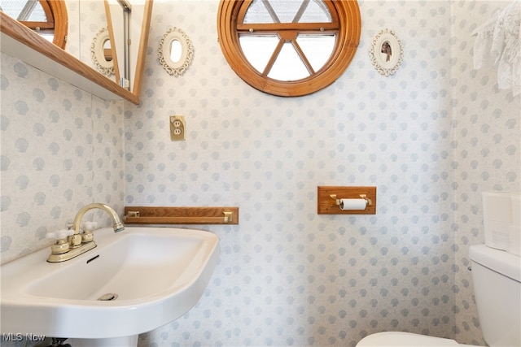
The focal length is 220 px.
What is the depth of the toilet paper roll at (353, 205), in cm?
110.8
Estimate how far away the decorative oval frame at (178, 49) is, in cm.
115.4
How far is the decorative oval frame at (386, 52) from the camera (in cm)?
115.8
